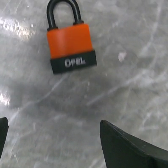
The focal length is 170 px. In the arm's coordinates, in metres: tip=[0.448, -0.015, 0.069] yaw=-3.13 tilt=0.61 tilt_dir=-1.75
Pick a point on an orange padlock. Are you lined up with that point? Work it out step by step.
Orange padlock: pixel (71, 42)
Where the gripper would land, going straight down: (49, 105)
Gap right in the image ≈ 0.020 m
Gap up in the image ≈ 0.070 m
Image right, in the arm's axes = (cos(yaw), sin(yaw)) = (cos(-3.13), sin(-3.13)) = (-1.000, -0.012)
Image up, in the arm's axes = (-sin(yaw), cos(yaw)) = (0.012, -1.000)
Move = gap right * image right + gap up * image up = 0.020 * (-1.000, -0.012) + 0.070 * (0.012, -1.000) = (-0.019, -0.070) m
New position = tip + move = (0.448, -0.015) + (-0.019, -0.070) = (0.429, -0.085) m
Distance to move = sqrt((-0.019)^2 + (-0.070)^2) = 0.073 m
Lined up (within 0.02 m)? 0.073 >= 0.02, so no
